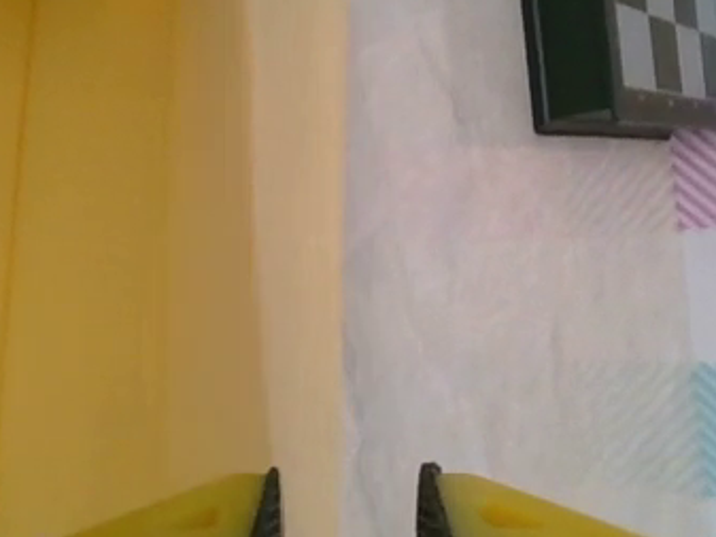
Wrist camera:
[request] Now find how far point <544, 448> is from point <491, 179>. Report lengths in meters.
[reply] 0.131 m
[request] 0.09 m: is point <64, 181> farther than that from the camera? Return a boolean.
[reply] True
[request] Would point <581, 478> be farther from the viewpoint than point <689, 257>? Return a boolean.
[reply] False
[request] What's the range from the camera to point <381, 62> in meters?
[reply] 0.319 m
